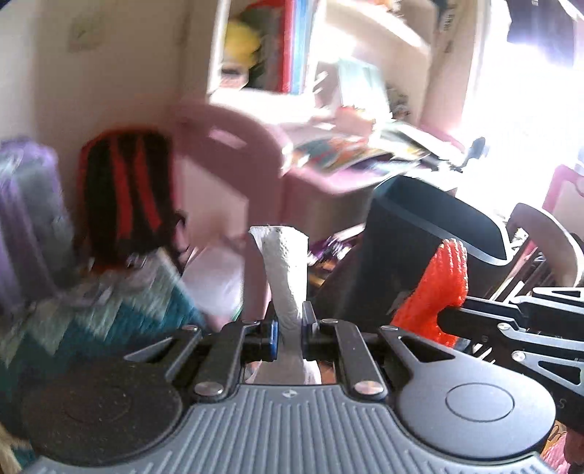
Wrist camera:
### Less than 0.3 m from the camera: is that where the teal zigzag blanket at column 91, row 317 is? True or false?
false

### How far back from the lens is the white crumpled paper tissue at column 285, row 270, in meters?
I'd say 0.124 m.

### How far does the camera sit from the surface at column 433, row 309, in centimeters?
15.7 cm.

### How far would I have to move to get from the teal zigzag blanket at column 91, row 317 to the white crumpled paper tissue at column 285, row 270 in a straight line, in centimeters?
The distance is about 61.7 cm.

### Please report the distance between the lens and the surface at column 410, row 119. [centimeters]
119.2 cm or so.

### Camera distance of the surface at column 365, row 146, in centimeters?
It's roughly 47.1 cm from the lens.

